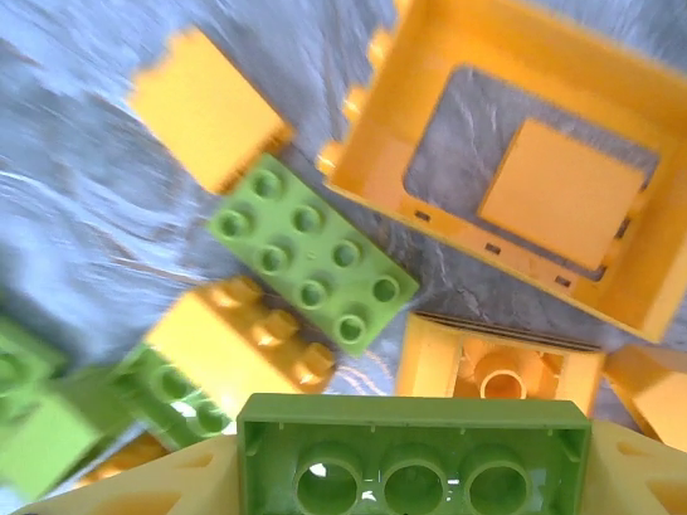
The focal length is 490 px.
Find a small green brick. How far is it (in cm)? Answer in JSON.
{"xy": [160, 397], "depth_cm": 15.8}
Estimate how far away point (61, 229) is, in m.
0.167
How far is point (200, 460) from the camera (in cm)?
8.0
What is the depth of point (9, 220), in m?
0.167
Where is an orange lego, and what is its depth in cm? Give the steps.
Position in the image: (196, 103)
Edges: (159, 63), (250, 162)
Span in pixels = √((250 − 159)² + (162 − 63)²) = 134 px
Actual span ≈ 4.0 cm
Depth = focal length × actual span / span in pixels = 490 × 4.0 / 134 = 14.6 cm
